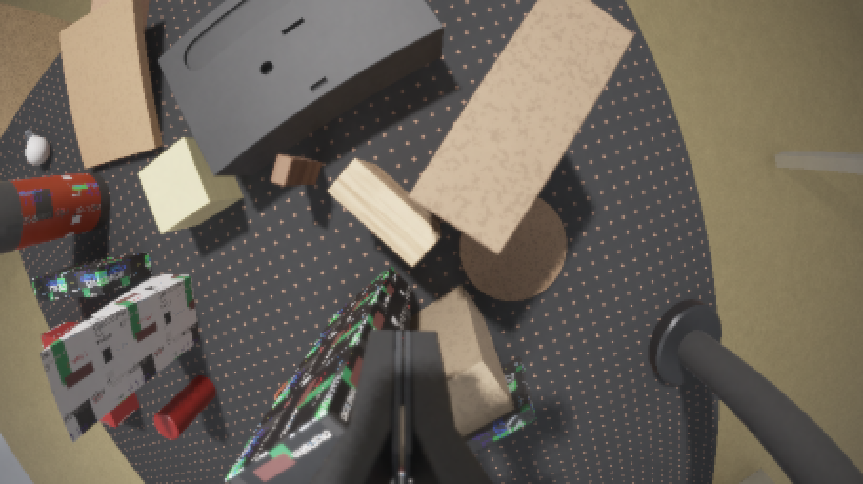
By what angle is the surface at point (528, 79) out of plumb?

90 degrees

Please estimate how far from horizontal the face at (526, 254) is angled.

0 degrees

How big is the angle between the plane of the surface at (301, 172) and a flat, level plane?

90 degrees

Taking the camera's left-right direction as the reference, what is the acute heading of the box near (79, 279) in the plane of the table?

5 degrees

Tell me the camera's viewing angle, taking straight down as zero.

9 degrees

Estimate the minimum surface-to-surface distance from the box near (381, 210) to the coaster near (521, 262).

2 cm

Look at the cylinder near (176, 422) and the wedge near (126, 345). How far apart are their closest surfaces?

4 cm

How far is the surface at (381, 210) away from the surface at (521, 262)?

14 cm

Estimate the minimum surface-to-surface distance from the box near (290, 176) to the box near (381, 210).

3 cm

